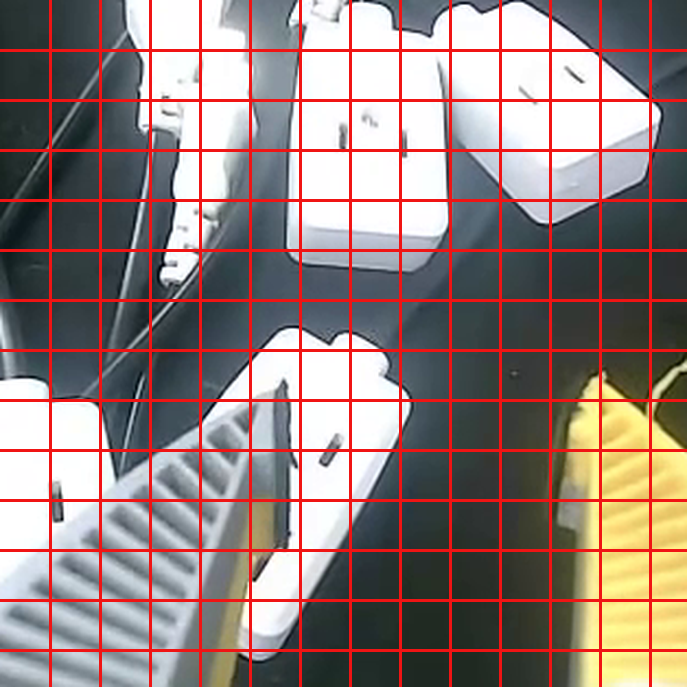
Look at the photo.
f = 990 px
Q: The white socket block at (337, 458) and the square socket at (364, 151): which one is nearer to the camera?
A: the white socket block
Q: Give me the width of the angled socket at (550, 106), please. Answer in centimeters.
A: roughly 3.5 cm
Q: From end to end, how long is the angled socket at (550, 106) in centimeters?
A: roughly 5.9 cm
